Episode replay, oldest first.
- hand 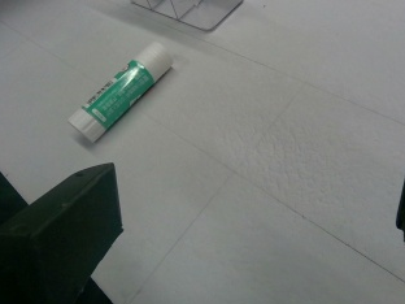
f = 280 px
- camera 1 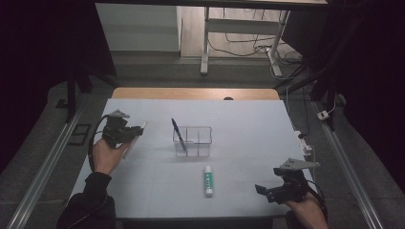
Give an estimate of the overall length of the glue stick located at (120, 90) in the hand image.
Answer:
Roughly 0.097 m.
